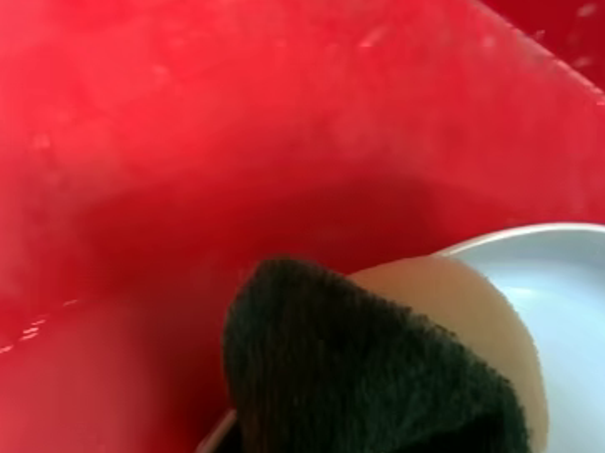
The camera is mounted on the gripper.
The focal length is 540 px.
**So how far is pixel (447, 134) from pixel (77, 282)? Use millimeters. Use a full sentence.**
The direct distance between pixel (447, 134) and pixel (77, 282) works out to 80 millimeters.

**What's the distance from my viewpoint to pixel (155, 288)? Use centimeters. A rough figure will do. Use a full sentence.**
Pixel (155, 288) is at a depth of 9 centimeters.

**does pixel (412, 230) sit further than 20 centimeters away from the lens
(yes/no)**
No.

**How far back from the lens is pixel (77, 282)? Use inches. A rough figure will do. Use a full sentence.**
Looking through the camera, pixel (77, 282) is about 3 inches away.

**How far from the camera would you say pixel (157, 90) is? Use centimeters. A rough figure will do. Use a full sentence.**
The z-distance from the camera to pixel (157, 90) is 9 centimeters.

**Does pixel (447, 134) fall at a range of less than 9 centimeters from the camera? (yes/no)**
No.

